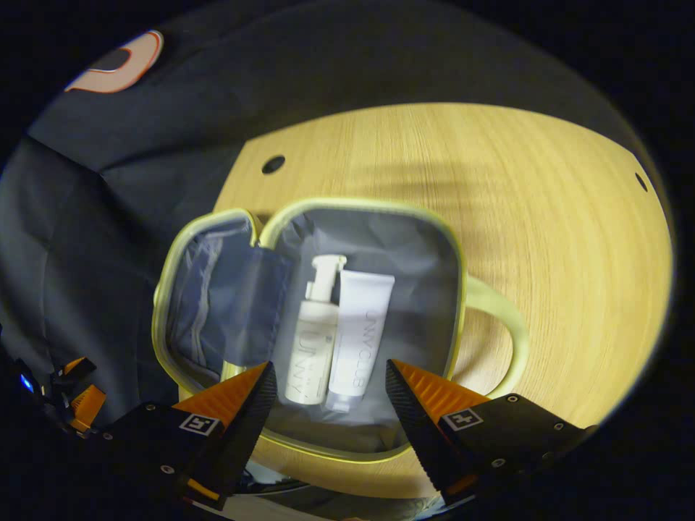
The range offset of the surface at (x=241, y=142) beyond the surface at (x=444, y=286) is 26.1 centimetres.
Of the surface at (x=251, y=114) and the surface at (x=444, y=297), nearest the camera position is the surface at (x=444, y=297).
The range from the camera to the surface at (x=440, y=356) is 17.9 centimetres.
Looking through the camera, the surface at (x=198, y=135) is about 37.6 centimetres away.
From the look of it, the surface at (x=169, y=121) is 28.8 centimetres from the camera.
